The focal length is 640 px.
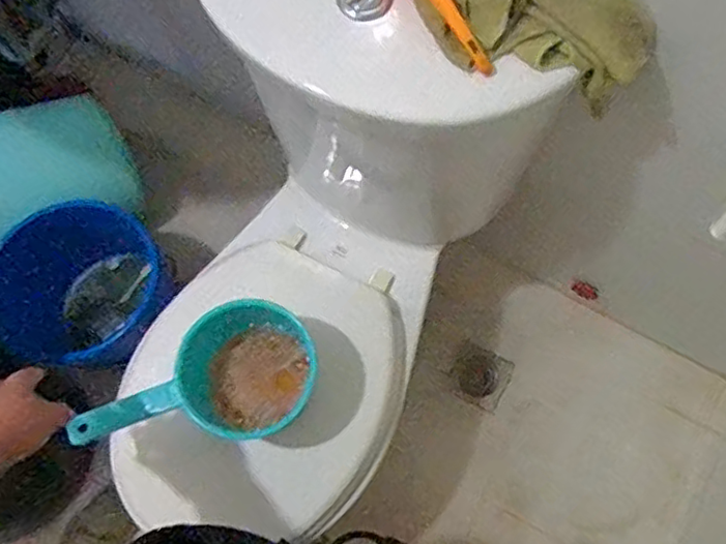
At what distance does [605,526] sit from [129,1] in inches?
46.90

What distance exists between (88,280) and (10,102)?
1.092 feet

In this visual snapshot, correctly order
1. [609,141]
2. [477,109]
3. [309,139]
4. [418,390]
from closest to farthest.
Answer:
[477,109] < [309,139] < [609,141] < [418,390]

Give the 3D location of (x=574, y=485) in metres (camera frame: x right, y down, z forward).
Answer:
(0.375, 0.379, 1.113)

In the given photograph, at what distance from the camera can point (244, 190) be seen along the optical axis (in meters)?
1.331

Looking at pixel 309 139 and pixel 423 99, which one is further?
pixel 309 139

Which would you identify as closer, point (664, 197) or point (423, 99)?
point (423, 99)

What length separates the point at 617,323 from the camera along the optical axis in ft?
3.658

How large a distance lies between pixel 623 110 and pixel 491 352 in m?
0.479

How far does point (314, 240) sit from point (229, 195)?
497 mm

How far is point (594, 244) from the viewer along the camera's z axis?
3.649ft

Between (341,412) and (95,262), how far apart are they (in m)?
0.631

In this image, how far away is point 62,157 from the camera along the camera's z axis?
125.0 centimetres

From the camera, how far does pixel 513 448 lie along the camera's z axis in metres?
1.125

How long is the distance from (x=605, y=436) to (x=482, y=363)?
25.1 centimetres

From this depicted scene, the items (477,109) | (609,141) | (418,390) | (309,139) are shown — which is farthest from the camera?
(418,390)

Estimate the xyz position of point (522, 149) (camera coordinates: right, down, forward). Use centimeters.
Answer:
(20.5, -15.8, 81.0)

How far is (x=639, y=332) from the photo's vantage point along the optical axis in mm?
1101

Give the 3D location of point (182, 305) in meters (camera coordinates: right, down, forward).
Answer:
(-0.242, 0.045, 0.868)

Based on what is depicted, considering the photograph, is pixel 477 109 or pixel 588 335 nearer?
pixel 477 109

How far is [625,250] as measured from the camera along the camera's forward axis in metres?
1.098

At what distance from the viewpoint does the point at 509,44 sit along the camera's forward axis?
0.512 meters

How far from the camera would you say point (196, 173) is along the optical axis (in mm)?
1300
